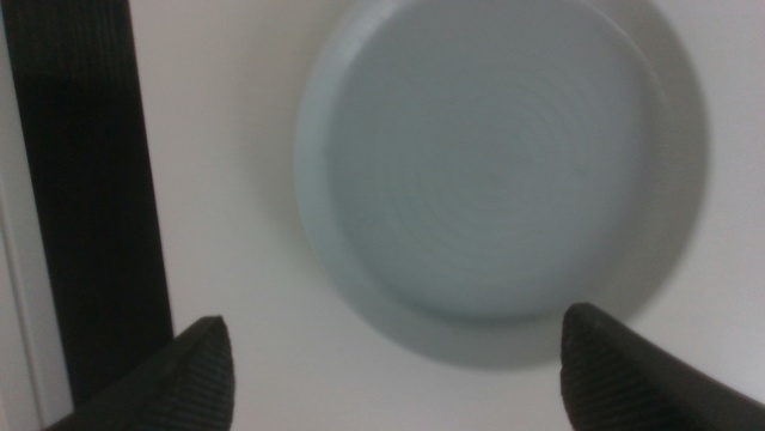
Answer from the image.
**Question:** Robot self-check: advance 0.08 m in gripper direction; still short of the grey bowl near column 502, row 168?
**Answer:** yes

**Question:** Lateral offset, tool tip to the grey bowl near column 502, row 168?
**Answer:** 53 mm right

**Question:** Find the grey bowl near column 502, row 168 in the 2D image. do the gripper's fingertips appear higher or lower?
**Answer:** lower

